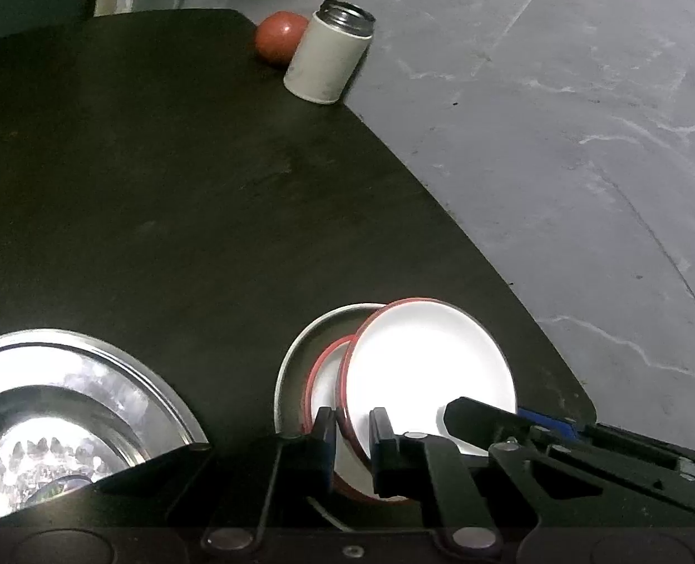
How far back from the lens is the red ball-like fruit in inches? Tell me briefly. It may not be in the frame, in which case answer "can't see it".
15.4 inches or so.

Distance of the spot at pixel (503, 425) relative to the spot at pixel (270, 181) in inches? Answer in a sentence.
I'd say 9.8 inches.

The shallow steel dish at (293, 359) is how far from the camera in inches? Tell me briefly. It may not be in the frame, in which case answer "can't see it".
9.5 inches, roughly.

I'd like the distance from the camera to the spot at pixel (128, 57). (in inches) Tell me briefly.
Roughly 13.3 inches from the viewpoint.

What's the depth to the black table at (126, 186) in inches? Tell me briefly. It may not be in the frame, in which case answer "can't see it".
Approximately 10.1 inches.

